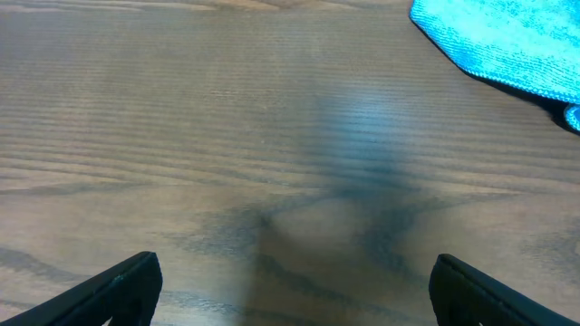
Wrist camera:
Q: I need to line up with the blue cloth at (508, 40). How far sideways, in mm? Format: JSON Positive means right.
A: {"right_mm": 179}
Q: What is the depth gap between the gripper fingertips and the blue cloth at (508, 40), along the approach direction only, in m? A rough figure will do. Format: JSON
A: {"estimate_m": 0.19}
